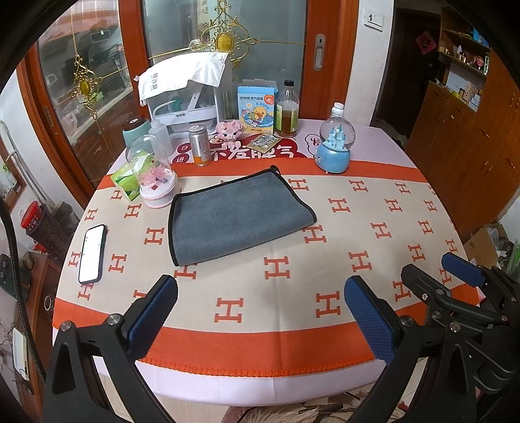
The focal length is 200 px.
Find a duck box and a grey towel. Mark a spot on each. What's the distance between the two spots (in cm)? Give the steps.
Duck box: at (257, 94), depth ≈ 54.8 cm
Grey towel: at (237, 215), depth ≈ 42.4 cm
Difference in the image plane ≈ 39.0 cm
Depth difference = 54.8 - 42.4 = 12.4 cm
Distance = √(difference in the image plane² + depth difference²) = √(39.0² + 12.4²) = 40.9 cm
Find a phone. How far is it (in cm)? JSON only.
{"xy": [91, 262], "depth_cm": 34.6}
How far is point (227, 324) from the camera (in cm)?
30.1
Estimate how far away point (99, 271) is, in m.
0.34
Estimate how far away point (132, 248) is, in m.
0.39
